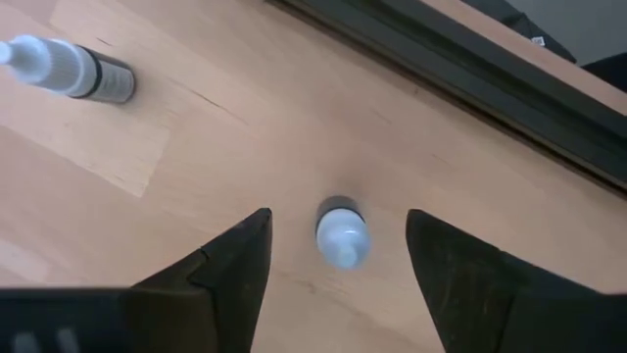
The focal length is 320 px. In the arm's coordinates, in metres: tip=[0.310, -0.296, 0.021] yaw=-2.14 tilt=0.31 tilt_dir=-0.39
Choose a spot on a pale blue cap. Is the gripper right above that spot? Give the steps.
Pale blue cap: at (342, 235)
Going straight down, the gripper lands at: (343, 230)
Error right in the image: about -0.001 m
Error up in the image: about 0.001 m
Image right, in the arm's axes = (cos(yaw), sin(yaw)) = (cos(-2.14), sin(-2.14)) = (-0.539, -0.842)
Image up, in the arm's axes = (-sin(yaw), cos(yaw)) = (0.842, -0.539)
Move = error right * image right + error up * image up = -0.001 * (-0.539, -0.842) + 0.001 * (0.842, -0.539) = (0.001, 0.000) m
New position = tip + move = (0.310, -0.296) + (0.001, 0.000) = (0.311, -0.296) m
Length of the move = sqrt(0.001^2 + 0.000^2) = 0.001 m
Lined up (within 0.02 m)? 0.001 < 0.02, so yes
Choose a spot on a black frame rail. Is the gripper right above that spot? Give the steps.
Black frame rail: at (460, 68)
Going straight down, the gripper lands at: (343, 230)
Error right in the image: about 0.043 m
Error up in the image: about 0.059 m
Image right, in the arm's axes = (cos(yaw), sin(yaw)) = (cos(-2.14), sin(-2.14)) = (-0.539, -0.842)
Image up, in the arm's axes = (-sin(yaw), cos(yaw)) = (0.842, -0.539)
Move = error right * image right + error up * image up = 0.043 * (-0.539, -0.842) + 0.059 * (0.842, -0.539) = (0.027, -0.068) m
New position = tip + move = (0.310, -0.296) + (0.027, -0.068) = (0.337, -0.364) m
Length of the move = sqrt(0.027^2 + (-0.068)^2) = 0.073 m
Lined up (within 0.02 m)? 0.073 >= 0.02, so no
